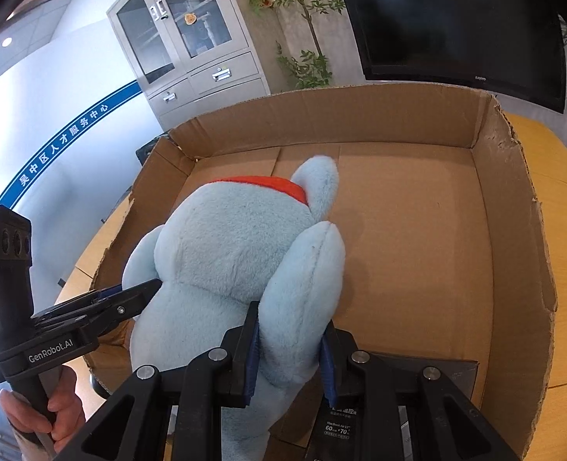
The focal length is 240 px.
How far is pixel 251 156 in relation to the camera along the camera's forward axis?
1.093ft

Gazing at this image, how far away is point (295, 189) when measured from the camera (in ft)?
0.47

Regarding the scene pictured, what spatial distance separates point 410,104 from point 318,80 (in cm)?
108.4

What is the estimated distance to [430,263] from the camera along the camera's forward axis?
18.2 cm

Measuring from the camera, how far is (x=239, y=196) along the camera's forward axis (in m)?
0.14

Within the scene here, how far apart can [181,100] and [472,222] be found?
1374mm

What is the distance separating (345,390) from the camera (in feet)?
0.21

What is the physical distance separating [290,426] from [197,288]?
0.15 m

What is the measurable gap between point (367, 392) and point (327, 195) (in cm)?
10.6

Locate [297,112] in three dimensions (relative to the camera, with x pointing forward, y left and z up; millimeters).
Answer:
(267, -17, 144)

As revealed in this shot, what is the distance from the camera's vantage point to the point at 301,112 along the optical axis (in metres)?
0.27

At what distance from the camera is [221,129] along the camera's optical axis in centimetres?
32.0

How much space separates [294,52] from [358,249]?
4.260 ft

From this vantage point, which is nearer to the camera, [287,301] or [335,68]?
[287,301]

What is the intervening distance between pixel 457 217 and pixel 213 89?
118.0cm

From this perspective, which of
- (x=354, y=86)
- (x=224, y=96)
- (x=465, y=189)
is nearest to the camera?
(x=465, y=189)

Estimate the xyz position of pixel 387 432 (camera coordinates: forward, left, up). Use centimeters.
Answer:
(4.0, -2.7, -5.1)

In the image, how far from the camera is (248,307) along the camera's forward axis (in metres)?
0.12

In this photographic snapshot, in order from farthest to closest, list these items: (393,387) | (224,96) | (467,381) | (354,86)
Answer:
(224,96)
(354,86)
(467,381)
(393,387)

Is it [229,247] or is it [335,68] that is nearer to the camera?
[229,247]

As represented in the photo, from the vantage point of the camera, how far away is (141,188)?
30.4 centimetres

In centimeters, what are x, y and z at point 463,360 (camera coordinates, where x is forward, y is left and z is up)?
(13.2, -14.9, -10.3)
